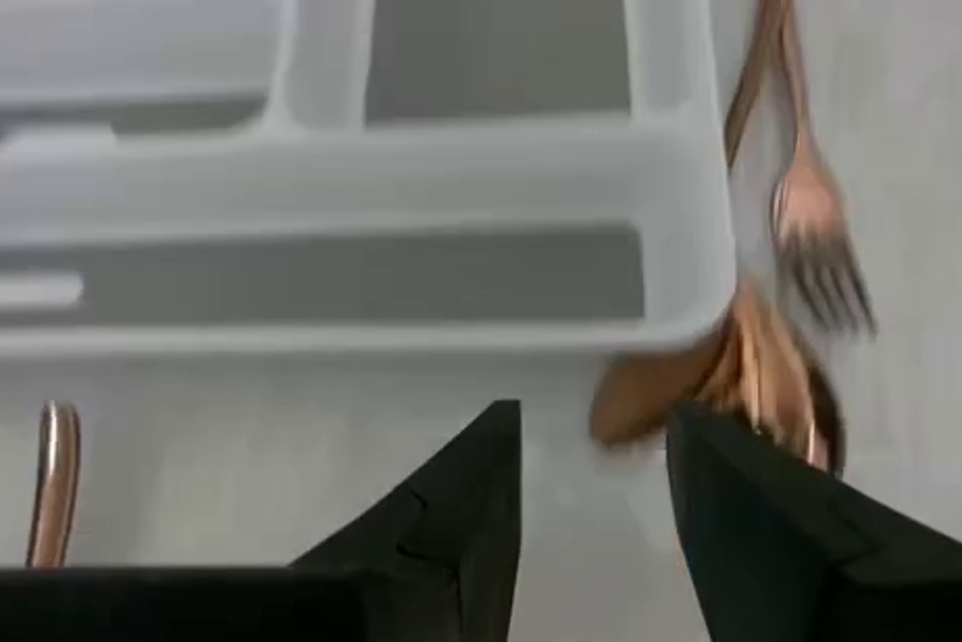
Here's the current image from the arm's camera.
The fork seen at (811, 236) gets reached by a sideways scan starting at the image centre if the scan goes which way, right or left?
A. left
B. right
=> B. right
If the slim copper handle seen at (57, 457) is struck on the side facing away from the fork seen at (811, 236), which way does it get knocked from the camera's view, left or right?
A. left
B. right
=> B. right
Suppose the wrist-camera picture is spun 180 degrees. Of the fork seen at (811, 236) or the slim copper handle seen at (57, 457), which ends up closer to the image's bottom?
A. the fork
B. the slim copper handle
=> A. the fork
